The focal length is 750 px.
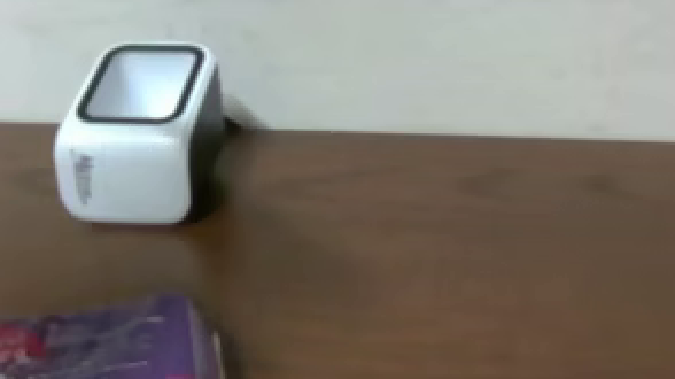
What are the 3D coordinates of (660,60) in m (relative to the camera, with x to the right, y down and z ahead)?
(0.245, -0.098, 0.554)

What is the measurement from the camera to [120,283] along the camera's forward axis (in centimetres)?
44.0

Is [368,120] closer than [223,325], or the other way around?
[223,325]

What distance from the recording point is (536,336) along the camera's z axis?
37.4 cm

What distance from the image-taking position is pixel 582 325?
1.245 ft

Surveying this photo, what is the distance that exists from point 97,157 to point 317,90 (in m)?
0.20

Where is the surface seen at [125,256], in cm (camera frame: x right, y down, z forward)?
(-12.9, 4.1, 46.6)

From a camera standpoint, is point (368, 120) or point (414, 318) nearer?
point (414, 318)

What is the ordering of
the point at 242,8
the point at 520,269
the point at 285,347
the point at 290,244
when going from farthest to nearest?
the point at 242,8
the point at 290,244
the point at 520,269
the point at 285,347

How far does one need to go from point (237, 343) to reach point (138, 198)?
14.7cm

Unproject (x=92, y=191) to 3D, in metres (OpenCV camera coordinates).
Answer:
(-0.155, 0.002, 0.490)

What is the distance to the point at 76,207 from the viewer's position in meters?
0.50

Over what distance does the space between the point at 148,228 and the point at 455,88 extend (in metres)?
0.26

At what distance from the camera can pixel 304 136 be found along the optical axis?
619mm

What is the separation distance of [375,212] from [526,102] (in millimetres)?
173

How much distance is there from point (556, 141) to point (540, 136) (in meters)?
0.01

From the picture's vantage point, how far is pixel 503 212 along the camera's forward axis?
0.49 meters

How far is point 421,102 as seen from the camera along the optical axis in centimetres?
60.3

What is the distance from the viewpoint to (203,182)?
0.52 metres

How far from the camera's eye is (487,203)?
50.4 centimetres

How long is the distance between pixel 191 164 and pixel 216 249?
57 mm

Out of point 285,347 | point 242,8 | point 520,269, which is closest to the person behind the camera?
point 285,347

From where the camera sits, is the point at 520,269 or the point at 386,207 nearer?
the point at 520,269
